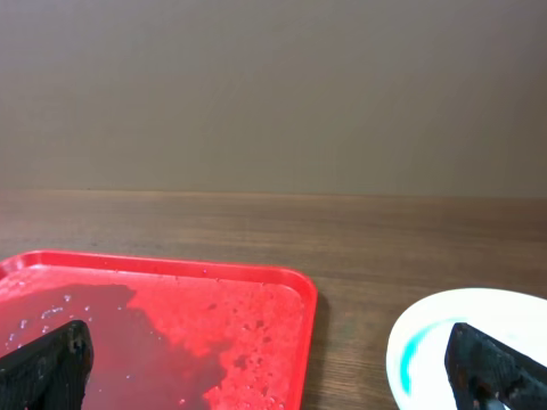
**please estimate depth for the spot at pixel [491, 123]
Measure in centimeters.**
54.1 cm.

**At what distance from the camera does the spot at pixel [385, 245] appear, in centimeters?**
47.9 cm.

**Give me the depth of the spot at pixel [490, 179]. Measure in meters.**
0.575 m.

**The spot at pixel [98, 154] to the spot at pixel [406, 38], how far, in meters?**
0.560 m.

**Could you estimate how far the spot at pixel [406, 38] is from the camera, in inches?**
20.2 in.

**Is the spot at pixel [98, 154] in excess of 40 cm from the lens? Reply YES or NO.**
YES.

